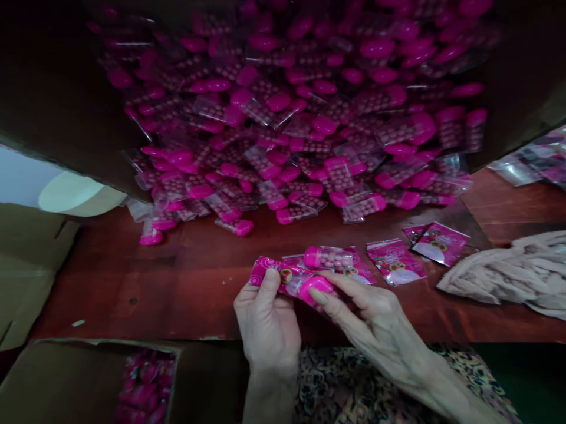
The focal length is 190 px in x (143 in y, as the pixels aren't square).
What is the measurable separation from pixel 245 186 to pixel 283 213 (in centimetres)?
9.2

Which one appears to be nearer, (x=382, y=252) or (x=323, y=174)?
(x=382, y=252)

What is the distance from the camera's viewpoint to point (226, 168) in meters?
0.288

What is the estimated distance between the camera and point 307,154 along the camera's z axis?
14.05 inches

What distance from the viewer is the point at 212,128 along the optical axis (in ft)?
0.938

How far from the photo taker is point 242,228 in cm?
32.7

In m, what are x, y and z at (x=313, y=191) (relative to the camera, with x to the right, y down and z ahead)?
(0.052, -0.046, 0.316)

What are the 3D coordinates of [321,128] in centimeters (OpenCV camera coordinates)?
(6.0, -17.1, 28.6)

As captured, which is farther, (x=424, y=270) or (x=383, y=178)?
(x=383, y=178)

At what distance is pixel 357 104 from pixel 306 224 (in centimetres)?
25.5

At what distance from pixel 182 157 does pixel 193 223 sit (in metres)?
0.167

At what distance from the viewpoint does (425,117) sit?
249mm

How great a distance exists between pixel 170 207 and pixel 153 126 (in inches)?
6.81

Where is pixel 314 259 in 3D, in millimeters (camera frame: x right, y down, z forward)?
(47, 93, 279)

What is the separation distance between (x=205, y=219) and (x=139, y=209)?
16.1 centimetres

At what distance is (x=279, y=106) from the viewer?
0.283 meters

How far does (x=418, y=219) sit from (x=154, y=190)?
452 mm

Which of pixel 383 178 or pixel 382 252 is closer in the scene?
pixel 382 252

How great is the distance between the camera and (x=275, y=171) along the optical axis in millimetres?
305

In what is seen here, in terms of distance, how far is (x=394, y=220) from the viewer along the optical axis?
0.308 m

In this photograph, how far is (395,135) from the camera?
0.260m
